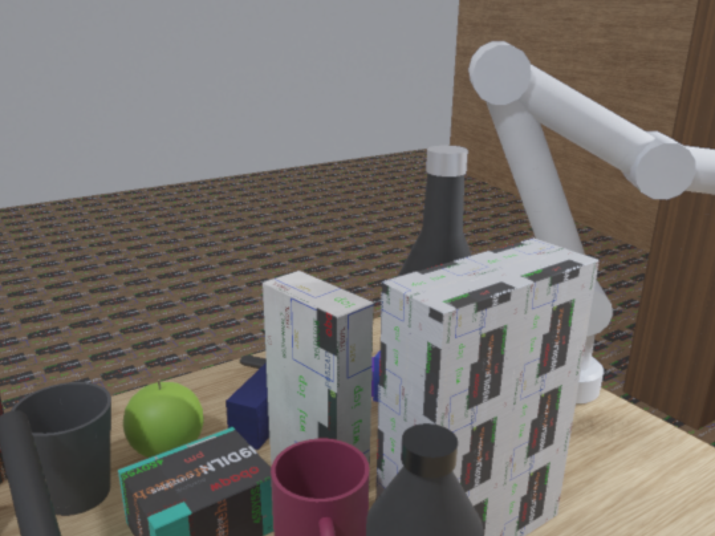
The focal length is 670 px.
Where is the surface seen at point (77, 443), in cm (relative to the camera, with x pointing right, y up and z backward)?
(-22.4, -14.1, -53.0)

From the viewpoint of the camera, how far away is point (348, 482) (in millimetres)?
512

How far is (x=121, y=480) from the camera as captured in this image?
53.2 centimetres

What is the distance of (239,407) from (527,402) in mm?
283

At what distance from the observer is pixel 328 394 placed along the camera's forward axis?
531 millimetres

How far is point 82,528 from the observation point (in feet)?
1.794

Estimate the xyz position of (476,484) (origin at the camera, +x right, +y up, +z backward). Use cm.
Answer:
(8.6, -15.6, -47.9)

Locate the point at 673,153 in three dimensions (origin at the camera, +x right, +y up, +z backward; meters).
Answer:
(0.285, 0.103, -0.612)

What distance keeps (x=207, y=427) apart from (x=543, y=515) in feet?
1.099

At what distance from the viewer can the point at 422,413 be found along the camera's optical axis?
437mm

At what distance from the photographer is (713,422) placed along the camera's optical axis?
2.300 metres

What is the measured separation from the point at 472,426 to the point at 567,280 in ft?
0.395

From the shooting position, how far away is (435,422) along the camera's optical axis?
0.428 meters

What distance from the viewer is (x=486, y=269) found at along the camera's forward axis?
1.519 feet

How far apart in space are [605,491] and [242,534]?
12.71 inches

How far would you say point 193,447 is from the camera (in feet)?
1.839
